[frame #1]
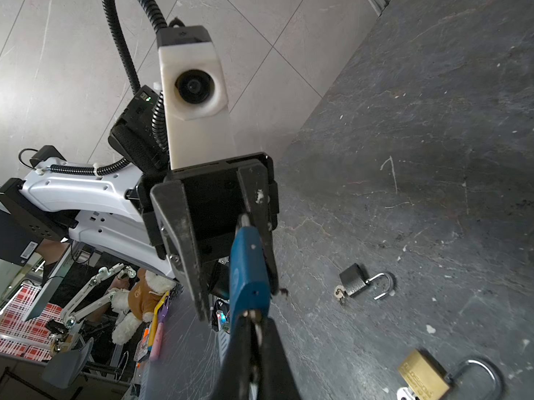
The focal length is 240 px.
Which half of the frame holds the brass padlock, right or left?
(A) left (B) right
B
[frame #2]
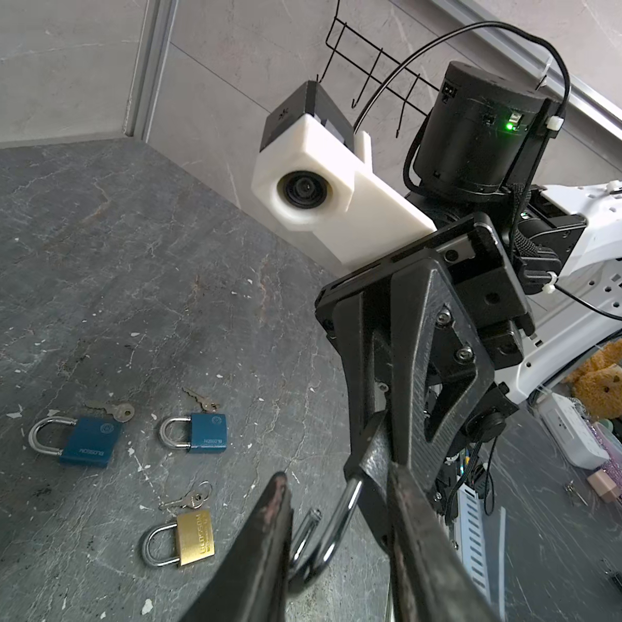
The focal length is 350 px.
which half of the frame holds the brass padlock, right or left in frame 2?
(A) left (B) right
A
